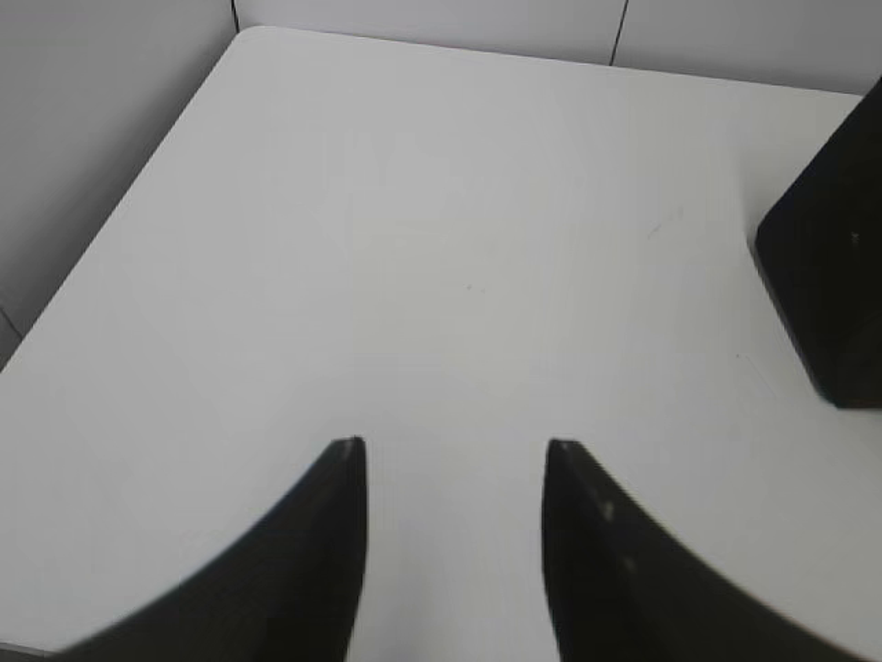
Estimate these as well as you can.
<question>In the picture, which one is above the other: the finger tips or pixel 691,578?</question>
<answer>the finger tips</answer>
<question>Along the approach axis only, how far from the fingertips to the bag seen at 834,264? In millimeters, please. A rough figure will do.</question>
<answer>292 mm</answer>
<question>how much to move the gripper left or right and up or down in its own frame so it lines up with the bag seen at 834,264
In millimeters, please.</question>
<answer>right by 229 mm / down by 44 mm</answer>
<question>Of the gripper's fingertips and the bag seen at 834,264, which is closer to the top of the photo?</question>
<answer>the bag seen at 834,264</answer>
